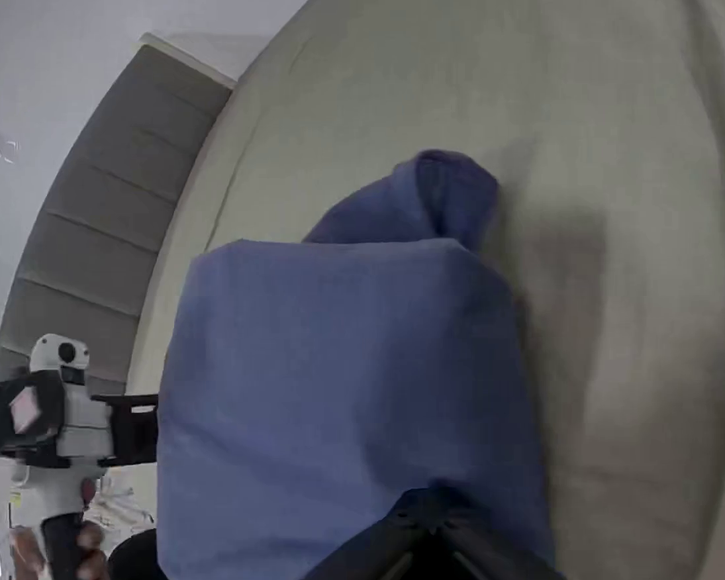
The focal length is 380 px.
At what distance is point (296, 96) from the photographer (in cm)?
40.9

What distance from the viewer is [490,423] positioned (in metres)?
0.098

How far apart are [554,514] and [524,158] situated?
0.128 metres

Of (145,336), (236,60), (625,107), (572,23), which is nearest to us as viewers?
(625,107)

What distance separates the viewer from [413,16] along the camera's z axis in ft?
0.898

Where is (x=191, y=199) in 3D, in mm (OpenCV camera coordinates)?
(-356, -191, 728)

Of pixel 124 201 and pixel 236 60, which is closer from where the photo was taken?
pixel 124 201

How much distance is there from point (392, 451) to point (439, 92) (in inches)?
7.39

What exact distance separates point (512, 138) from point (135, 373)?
79.6cm

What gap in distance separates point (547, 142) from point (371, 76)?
19.6 centimetres

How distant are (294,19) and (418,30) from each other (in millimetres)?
795

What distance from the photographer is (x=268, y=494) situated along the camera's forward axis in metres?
0.135

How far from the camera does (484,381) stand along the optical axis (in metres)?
0.103

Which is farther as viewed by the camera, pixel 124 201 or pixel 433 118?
pixel 124 201

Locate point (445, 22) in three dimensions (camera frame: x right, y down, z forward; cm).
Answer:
(5.0, -19.7, 22.7)

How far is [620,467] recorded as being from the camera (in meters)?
0.076

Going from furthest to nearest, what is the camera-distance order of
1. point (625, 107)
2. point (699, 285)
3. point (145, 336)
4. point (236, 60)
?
point (236, 60) → point (145, 336) → point (625, 107) → point (699, 285)

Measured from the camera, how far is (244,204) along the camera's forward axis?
0.382 metres

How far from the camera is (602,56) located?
120mm

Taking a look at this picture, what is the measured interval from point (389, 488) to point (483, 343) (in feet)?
0.174

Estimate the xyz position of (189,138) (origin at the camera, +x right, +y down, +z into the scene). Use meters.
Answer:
(-0.525, -0.457, 1.010)

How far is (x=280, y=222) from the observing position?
288 mm

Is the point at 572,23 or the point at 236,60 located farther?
the point at 236,60
